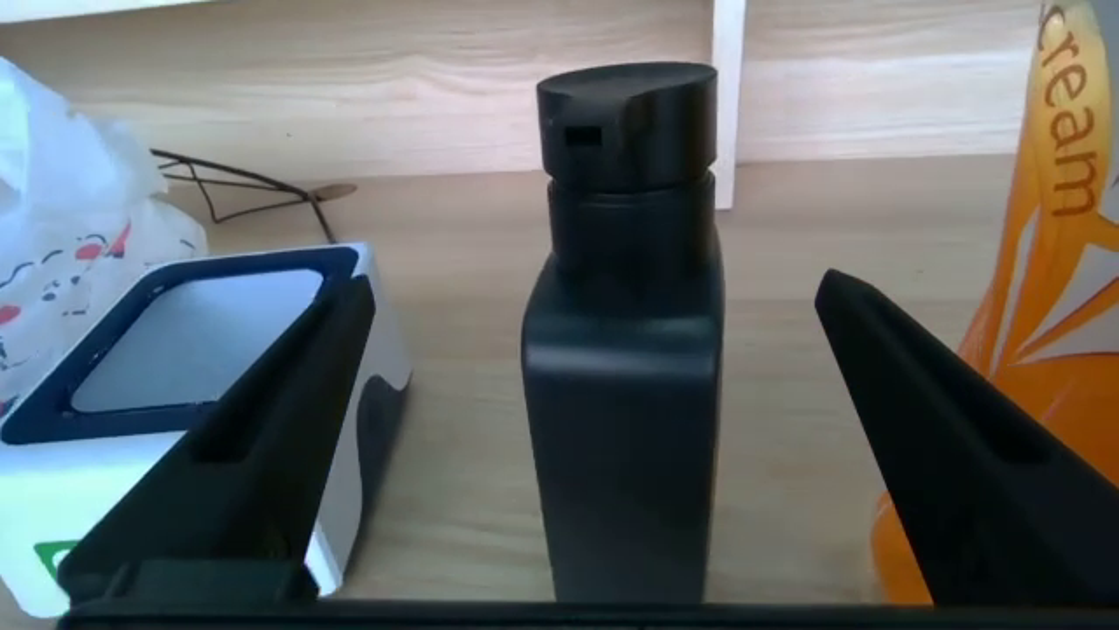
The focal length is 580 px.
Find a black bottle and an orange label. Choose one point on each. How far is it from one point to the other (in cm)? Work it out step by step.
Black bottle: at (625, 350), depth ~ 9.5 cm
Orange label: at (1032, 263), depth ~ 11.4 cm
Difference in the image plane ~ 8.4 cm
Depth difference = 11.4 - 9.5 = 1.9 cm
Distance = sqrt(difference in the image plane**2 + depth difference**2) = sqrt(8.4**2 + 1.9**2) = 8.6 cm
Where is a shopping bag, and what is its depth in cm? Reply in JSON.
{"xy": [72, 175], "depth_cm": 30.9}
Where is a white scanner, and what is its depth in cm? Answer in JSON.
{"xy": [193, 378], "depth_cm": 17.9}
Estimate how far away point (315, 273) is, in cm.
22.1
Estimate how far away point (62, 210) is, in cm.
28.7
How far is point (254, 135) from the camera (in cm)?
54.7
